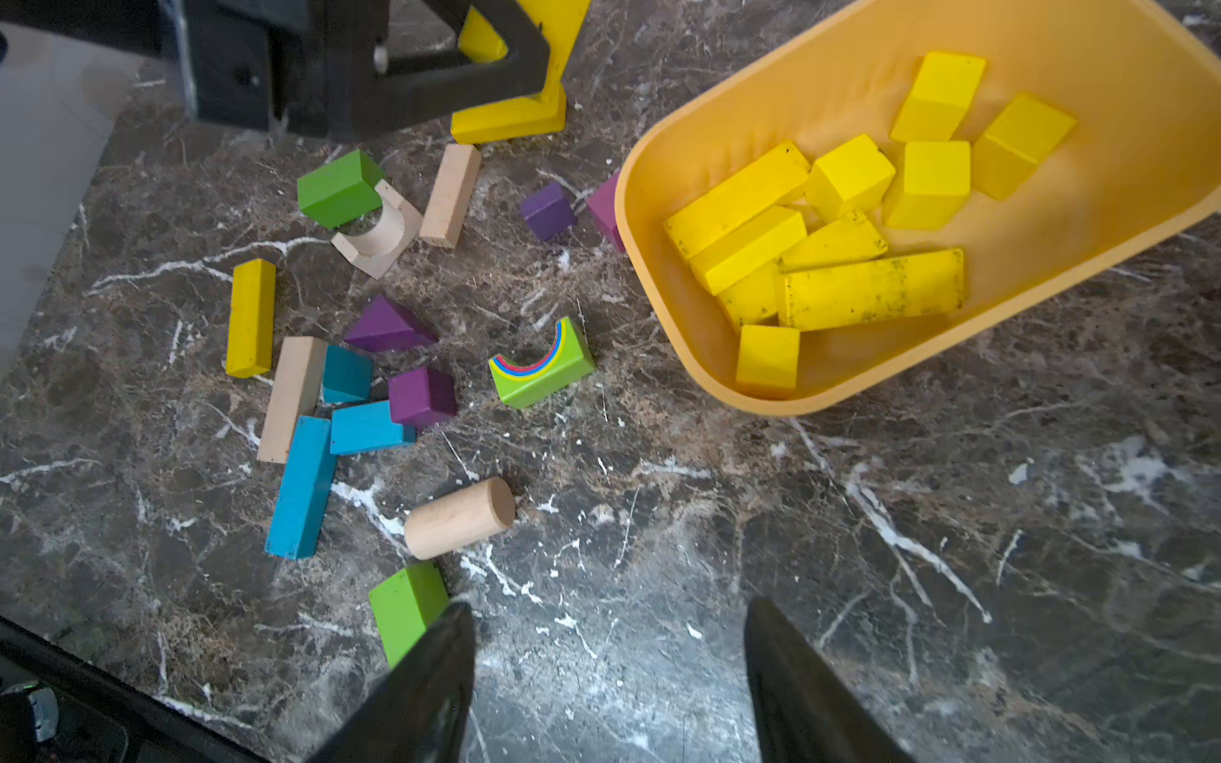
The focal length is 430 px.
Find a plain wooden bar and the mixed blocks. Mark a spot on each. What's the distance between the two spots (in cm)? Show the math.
Plain wooden bar: pixel (290, 395), depth ~ 31.8 cm
Mixed blocks: pixel (367, 427), depth ~ 29.6 cm
Gap in the image plane ~ 7.2 cm
Depth gap = 31.8 - 29.6 = 2.2 cm
Straight-line distance = sqrt(gap in the image plane**2 + depth gap**2) = sqrt(7.2**2 + 2.2**2) = 7.5 cm
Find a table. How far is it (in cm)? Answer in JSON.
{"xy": [860, 561], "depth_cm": 22.3}
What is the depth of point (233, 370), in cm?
33.9
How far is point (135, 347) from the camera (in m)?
0.39
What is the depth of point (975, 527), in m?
0.21
